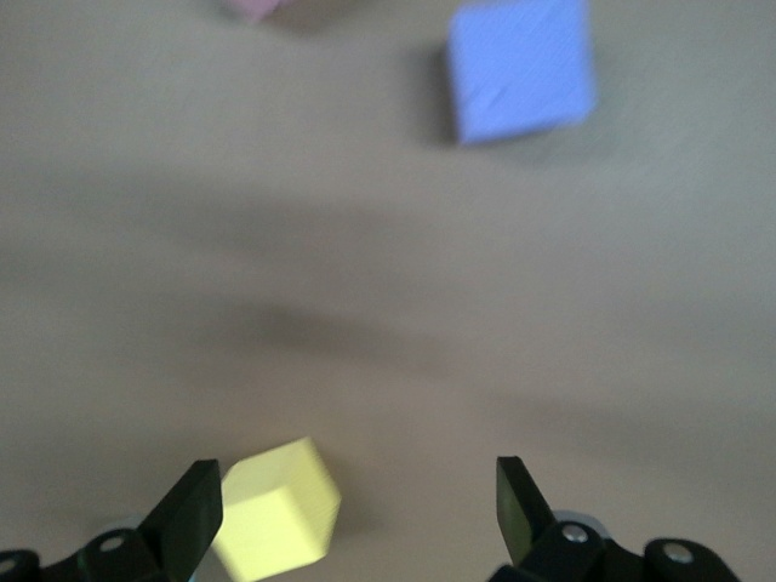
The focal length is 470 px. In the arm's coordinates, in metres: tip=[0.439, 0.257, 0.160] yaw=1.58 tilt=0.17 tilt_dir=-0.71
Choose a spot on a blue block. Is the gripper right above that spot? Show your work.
Blue block: at (518, 53)
Where the gripper would land: (399, 321)
Gap right in the image ~ 0.062 m
Gap up in the image ~ 0.154 m
Image right, in the arm's axes = (cos(yaw), sin(yaw)) = (cos(1.58), sin(1.58)) = (-0.009, 1.000)
Image up, in the arm's axes = (-sin(yaw), cos(yaw)) = (-1.000, -0.009)
Move = gap right * image right + gap up * image up = 0.062 * (-0.009, 1.000) + 0.154 * (-1.000, -0.009) = (-0.155, 0.061) m
New position = tip + move = (0.439, 0.257) + (-0.155, 0.061) = (0.284, 0.318) m
Length of the move = sqrt((-0.155)**2 + 0.061**2) = 0.167 m
Lined up (within 0.02 m)? 0.167 >= 0.02, so no
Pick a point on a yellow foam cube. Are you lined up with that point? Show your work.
Yellow foam cube: at (281, 496)
Where the gripper would land: (399, 321)
Gap right in the image ~ -0.071 m
Gap up in the image ~ -0.098 m
Image right, in the arm's axes = (cos(yaw), sin(yaw)) = (cos(1.58), sin(1.58)) = (-0.009, 1.000)
Image up, in the arm's axes = (-sin(yaw), cos(yaw)) = (-1.000, -0.009)
Move = gap right * image right + gap up * image up = -0.071 * (-0.009, 1.000) + (-0.098) * (-1.000, -0.009) = (0.099, -0.070) m
New position = tip + move = (0.439, 0.257) + (0.099, -0.070) = (0.538, 0.187) m
Length of the move = sqrt(0.099**2 + (-0.070)**2) = 0.121 m
Lined up (within 0.02 m)? 0.121 >= 0.02, so no
